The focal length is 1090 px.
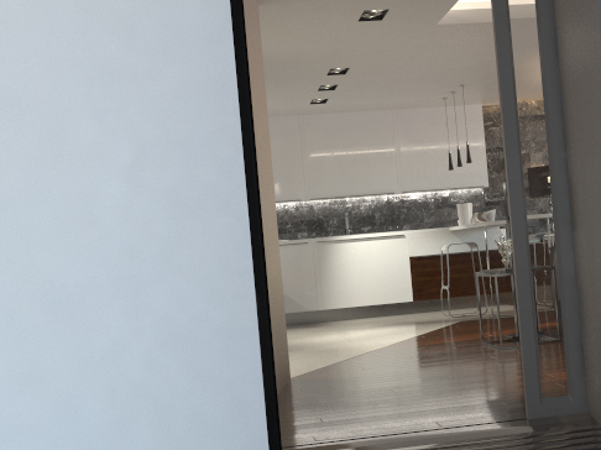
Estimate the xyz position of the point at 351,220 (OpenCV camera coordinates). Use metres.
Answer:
(0.65, -0.05, 13.57)

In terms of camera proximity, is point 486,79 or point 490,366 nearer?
point 490,366

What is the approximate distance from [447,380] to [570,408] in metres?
1.68

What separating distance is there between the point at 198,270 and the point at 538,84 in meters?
2.78

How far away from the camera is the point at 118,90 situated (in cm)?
250

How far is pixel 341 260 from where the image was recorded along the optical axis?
12867mm

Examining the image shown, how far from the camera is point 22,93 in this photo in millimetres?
2482

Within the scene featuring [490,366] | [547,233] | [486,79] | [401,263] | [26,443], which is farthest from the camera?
[401,263]

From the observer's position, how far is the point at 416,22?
27.0 ft

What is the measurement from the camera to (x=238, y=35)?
255 centimetres

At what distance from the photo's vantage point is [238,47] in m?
2.55

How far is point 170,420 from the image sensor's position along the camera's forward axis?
2.48 m

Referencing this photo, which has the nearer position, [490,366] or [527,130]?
[527,130]

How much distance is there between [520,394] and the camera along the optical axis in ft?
18.1

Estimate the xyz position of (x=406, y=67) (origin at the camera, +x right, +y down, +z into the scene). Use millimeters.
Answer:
(1003, -1488, 10258)

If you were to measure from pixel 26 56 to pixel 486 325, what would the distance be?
8155mm

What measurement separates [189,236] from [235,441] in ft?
1.56

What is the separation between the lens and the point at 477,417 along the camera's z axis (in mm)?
4967

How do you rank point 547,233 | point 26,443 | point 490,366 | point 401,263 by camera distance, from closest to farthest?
1. point 26,443
2. point 547,233
3. point 490,366
4. point 401,263

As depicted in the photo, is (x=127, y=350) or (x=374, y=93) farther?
(x=374, y=93)

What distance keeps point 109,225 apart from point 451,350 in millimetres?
5965

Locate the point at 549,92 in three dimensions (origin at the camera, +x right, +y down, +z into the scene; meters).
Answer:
(1.12, -0.60, 4.82)

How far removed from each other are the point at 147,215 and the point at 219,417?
48cm
